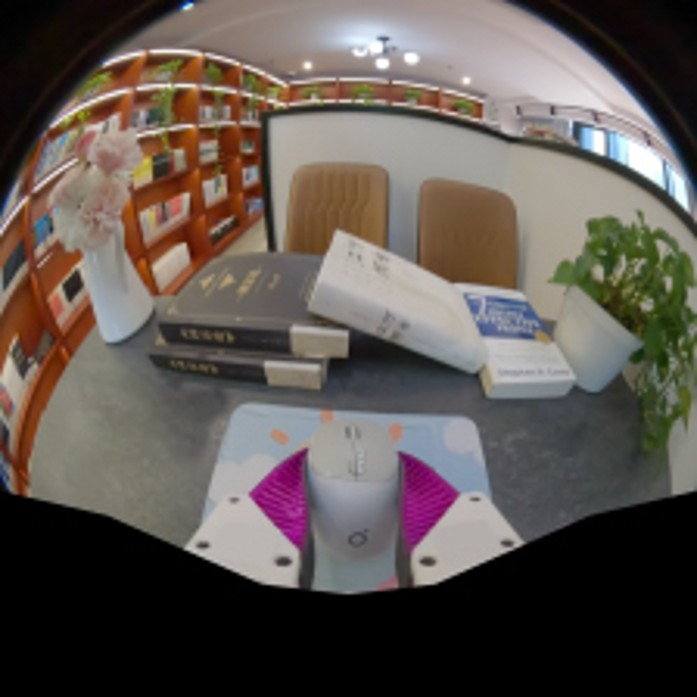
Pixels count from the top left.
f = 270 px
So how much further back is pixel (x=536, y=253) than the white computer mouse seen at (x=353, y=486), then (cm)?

69.9 cm

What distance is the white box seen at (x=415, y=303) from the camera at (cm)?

28.8 cm

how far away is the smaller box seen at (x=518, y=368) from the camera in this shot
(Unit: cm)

27.7 cm

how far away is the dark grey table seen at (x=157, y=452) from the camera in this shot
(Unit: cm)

21.6 cm

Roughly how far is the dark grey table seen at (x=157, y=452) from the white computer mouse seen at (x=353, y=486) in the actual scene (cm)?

23.5 cm

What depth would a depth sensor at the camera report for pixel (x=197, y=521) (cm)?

17.4 cm

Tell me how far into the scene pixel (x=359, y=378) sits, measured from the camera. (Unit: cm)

30.3 cm

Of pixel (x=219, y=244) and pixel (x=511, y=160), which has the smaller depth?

pixel (x=511, y=160)

